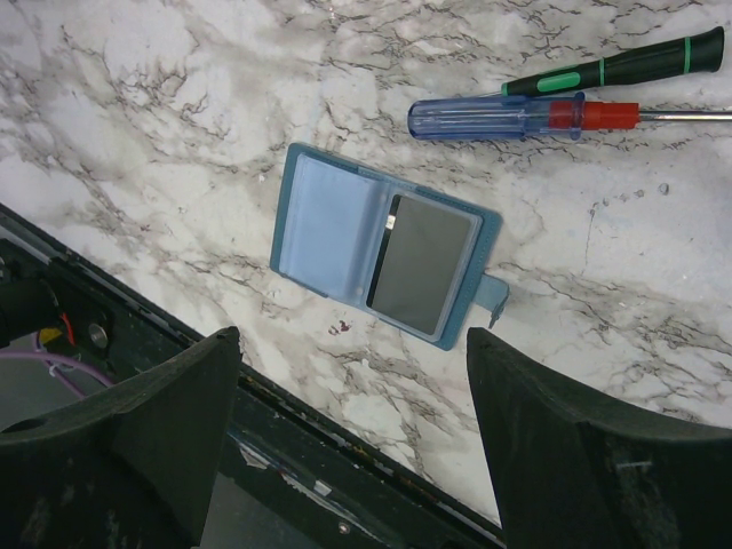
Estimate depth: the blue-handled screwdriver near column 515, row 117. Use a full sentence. The depth of the blue-handled screwdriver near column 515, row 117 is 0.240 metres.
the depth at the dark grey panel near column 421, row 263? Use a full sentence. The camera depth at the dark grey panel near column 421, row 263 is 0.298 metres.
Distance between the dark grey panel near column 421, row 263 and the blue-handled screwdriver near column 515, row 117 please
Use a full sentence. The dark grey panel near column 421, row 263 and the blue-handled screwdriver near column 515, row 117 sit about 0.106 metres from each other.
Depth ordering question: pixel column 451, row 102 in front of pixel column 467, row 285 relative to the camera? yes
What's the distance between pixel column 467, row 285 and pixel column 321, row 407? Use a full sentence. distance from pixel column 467, row 285 to pixel column 321, row 407 is roughly 0.183 metres
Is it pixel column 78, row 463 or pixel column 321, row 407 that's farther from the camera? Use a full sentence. Comparing pixel column 321, row 407 and pixel column 78, row 463, the more distant object is pixel column 321, row 407.
